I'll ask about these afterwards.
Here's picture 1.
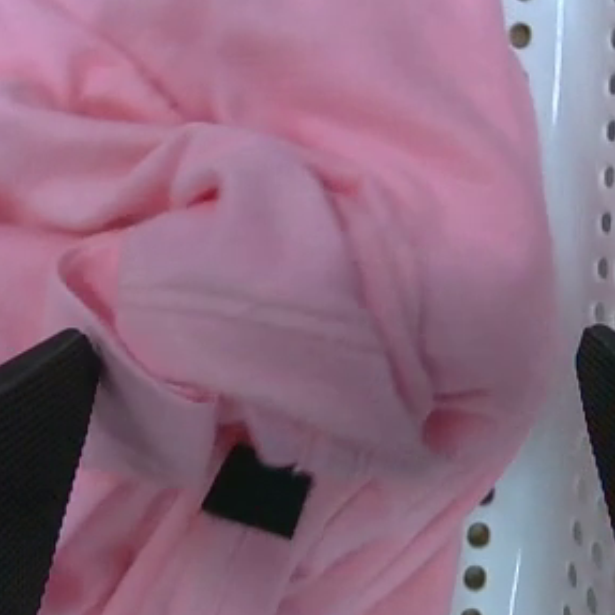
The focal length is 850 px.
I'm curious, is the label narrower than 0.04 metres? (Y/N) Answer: Y.
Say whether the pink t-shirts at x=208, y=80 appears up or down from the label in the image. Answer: up
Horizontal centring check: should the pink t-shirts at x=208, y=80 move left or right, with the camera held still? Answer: right
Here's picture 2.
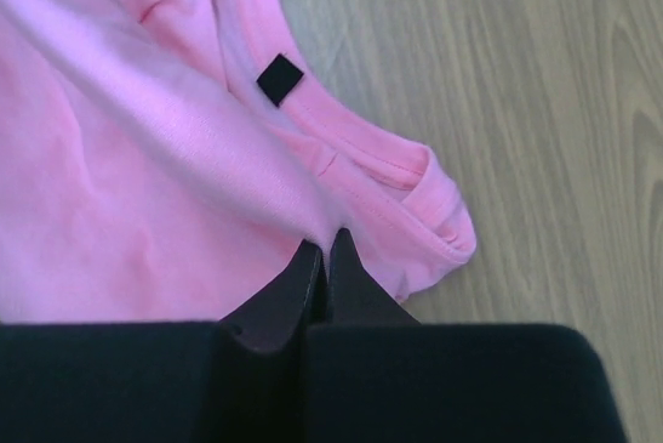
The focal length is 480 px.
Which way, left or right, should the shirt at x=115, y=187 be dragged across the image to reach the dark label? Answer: right
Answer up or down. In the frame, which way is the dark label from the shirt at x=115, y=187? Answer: up
